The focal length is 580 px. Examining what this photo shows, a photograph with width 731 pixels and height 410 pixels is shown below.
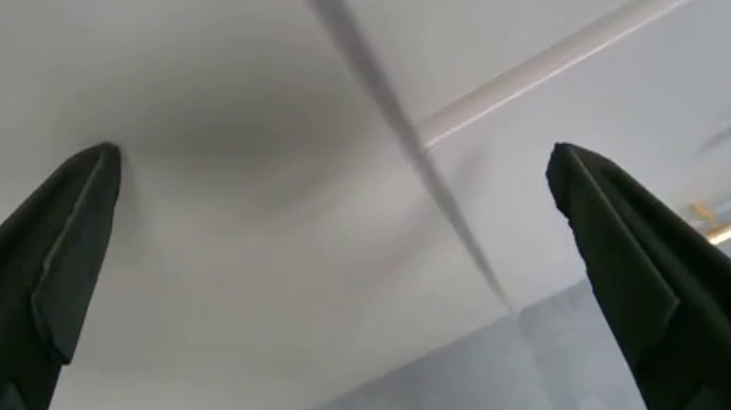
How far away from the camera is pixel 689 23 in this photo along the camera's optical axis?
21.6 centimetres

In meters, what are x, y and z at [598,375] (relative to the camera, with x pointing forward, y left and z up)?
(0.634, -0.237, -0.175)

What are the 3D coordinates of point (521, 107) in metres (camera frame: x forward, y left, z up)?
(0.218, -0.057, 0.036)

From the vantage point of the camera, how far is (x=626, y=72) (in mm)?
228

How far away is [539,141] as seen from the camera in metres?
0.25

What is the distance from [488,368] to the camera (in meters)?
0.67

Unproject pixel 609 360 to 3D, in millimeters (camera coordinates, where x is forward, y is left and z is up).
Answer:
(637, -249, -160)

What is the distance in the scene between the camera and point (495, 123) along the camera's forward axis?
8.63 inches

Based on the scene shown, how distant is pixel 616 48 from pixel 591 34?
0.063ft

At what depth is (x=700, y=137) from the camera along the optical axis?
0.33 metres

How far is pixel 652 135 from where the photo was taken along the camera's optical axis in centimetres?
29.6

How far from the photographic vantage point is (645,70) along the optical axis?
0.764 ft

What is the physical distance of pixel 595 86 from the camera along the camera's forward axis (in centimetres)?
22.7
